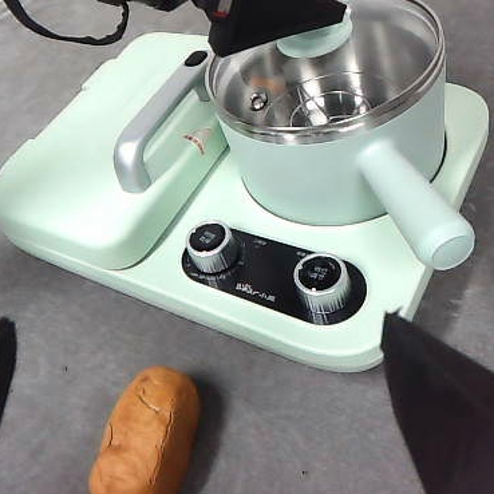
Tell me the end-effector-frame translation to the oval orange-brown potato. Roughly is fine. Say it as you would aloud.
Left: three centimetres, down: twenty centimetres, forward: eighteen centimetres
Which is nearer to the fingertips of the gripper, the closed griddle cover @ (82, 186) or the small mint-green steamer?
The small mint-green steamer
